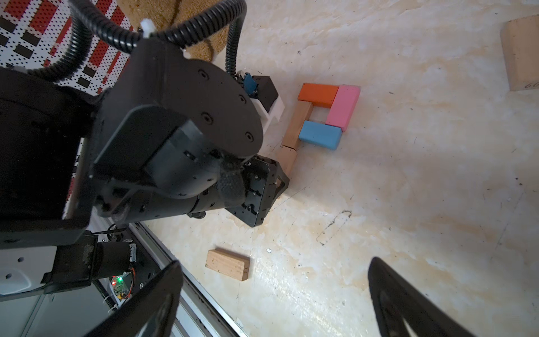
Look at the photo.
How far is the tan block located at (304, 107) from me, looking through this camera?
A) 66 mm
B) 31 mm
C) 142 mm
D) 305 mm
D
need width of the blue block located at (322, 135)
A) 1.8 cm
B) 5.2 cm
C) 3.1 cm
C
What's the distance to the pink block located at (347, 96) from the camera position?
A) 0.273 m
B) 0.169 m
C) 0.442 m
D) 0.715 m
A
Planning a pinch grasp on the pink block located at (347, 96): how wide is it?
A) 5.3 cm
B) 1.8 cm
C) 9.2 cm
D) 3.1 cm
D
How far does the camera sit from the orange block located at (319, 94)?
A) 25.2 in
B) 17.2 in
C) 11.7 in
C
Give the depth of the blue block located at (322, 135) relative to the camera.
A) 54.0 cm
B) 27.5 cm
B
